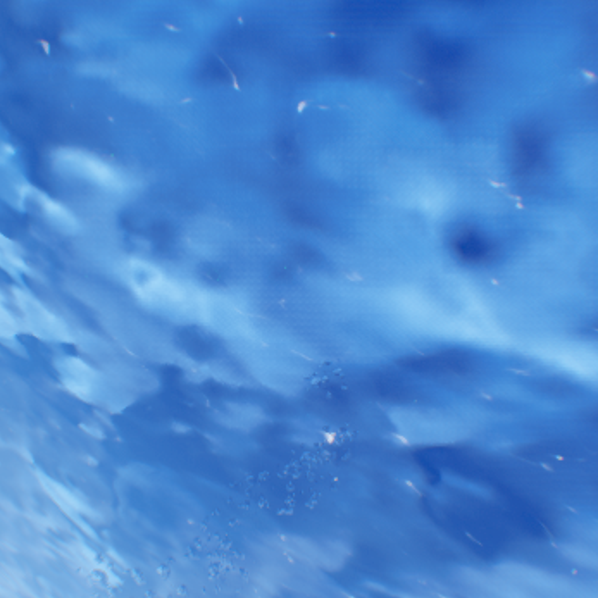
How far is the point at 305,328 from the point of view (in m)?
9.11

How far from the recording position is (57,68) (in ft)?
30.3

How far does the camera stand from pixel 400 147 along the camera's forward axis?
7.21 metres

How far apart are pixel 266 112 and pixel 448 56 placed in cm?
248

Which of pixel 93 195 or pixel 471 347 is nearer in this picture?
pixel 471 347

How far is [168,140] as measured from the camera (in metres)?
8.81

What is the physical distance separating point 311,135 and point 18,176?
6702 millimetres

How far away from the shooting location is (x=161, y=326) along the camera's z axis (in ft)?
35.5

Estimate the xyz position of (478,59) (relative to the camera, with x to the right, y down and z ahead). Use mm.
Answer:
(1902, -2566, 6436)

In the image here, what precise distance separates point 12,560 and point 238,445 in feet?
58.2

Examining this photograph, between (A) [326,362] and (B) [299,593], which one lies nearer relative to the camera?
(A) [326,362]

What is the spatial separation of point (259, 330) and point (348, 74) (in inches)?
170

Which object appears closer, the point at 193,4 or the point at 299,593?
the point at 193,4

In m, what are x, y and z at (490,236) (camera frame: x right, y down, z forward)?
(2.32, -0.73, 7.16)

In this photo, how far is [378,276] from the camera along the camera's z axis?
8.10 m

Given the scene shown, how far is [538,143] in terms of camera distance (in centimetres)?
651

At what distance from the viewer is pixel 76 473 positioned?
15463 millimetres

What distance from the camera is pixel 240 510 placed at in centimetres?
1227

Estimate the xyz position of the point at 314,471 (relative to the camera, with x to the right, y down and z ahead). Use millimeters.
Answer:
(265, 3358, 10501)

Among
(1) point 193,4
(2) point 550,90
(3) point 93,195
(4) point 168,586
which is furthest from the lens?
(4) point 168,586

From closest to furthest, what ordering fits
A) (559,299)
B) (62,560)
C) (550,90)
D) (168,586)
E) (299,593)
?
1. (550,90)
2. (559,299)
3. (299,593)
4. (168,586)
5. (62,560)

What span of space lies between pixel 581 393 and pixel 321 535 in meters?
6.17

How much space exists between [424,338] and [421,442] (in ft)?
6.33
